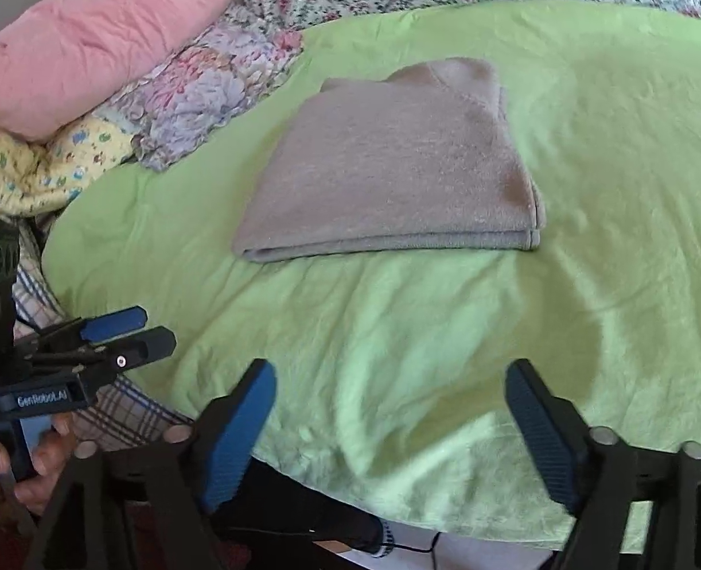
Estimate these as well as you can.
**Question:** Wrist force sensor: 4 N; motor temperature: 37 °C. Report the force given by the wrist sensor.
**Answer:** The wrist force sensor reads 4 N.

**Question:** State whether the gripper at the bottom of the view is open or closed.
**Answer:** The gripper is open, with its two fingers wide apart.

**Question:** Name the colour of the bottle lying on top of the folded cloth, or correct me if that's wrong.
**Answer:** No bottle is on the cloth.

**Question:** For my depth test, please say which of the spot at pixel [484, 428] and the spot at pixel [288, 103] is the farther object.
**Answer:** The more distant is the spot at pixel [288, 103].

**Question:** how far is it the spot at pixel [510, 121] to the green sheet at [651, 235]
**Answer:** Close to 23 cm.

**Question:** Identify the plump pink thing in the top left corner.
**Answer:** It looks like a pink pillow or cushion.

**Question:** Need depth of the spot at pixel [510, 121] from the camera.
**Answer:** The spot at pixel [510, 121] sits about 33 cm away.

